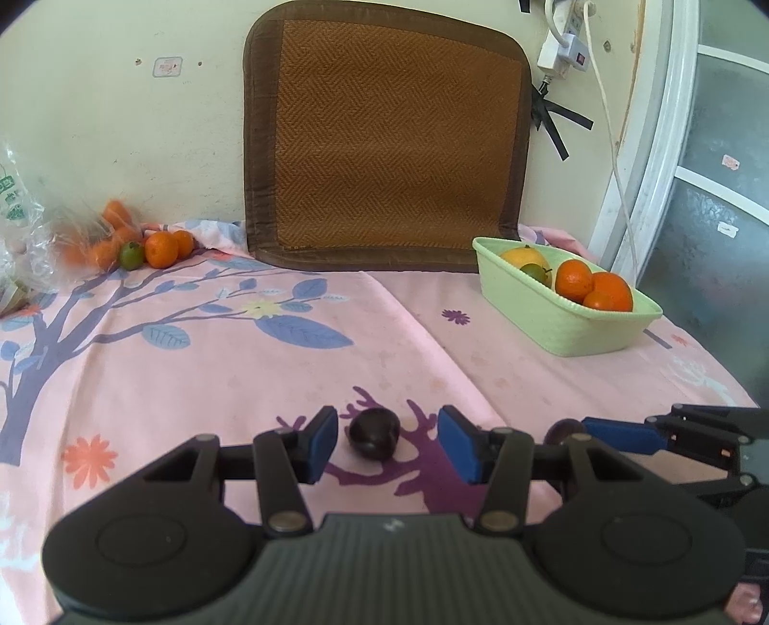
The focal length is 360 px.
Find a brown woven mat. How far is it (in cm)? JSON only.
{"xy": [390, 140], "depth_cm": 38.5}
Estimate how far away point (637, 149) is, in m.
0.497
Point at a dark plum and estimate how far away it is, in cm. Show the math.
Position in the image: (374, 433)
Edge pixels: (365, 458), (382, 406)
Size in the image = √((382 − 365)² + (458 − 406)²) = 55 px
Real size ≈ 2.6 cm
Distance = focal length × real size ÷ size in the image = 360 × 2.6 ÷ 55 = 17.0 cm
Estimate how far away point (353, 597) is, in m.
0.040
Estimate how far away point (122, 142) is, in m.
0.273
